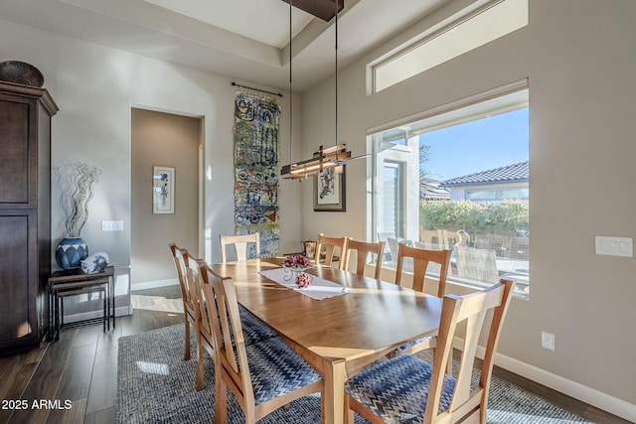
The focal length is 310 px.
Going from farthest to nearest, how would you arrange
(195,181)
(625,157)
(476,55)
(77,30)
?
(195,181), (77,30), (476,55), (625,157)

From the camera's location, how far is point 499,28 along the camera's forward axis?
2572mm

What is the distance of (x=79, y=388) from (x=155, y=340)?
2.62ft

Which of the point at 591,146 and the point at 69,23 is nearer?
the point at 591,146

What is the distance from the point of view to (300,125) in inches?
203

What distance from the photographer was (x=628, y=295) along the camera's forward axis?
1.90 meters

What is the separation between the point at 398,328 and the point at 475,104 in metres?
2.23

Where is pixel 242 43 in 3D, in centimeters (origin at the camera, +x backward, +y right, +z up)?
(-386, -95, 214)

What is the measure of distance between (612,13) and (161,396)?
3.90 meters

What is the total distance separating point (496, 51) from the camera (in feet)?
8.30

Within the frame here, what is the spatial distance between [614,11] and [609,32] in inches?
4.9

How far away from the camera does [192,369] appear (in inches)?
95.7

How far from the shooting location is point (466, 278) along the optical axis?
9.32 ft

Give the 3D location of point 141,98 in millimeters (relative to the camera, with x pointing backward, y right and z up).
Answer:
(-3807, -2200, 1413)

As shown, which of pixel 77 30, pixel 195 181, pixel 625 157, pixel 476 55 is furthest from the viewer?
pixel 195 181

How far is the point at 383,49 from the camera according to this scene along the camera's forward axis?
11.6 ft

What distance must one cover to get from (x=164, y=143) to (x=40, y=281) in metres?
2.80

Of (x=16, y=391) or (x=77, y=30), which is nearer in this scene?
(x=16, y=391)

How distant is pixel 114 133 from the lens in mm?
3656

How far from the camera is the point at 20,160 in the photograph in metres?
2.71

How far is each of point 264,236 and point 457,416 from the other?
12.6 feet

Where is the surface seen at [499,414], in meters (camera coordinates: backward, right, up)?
(-1.91, 1.14, -1.27)

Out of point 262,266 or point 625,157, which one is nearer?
point 625,157
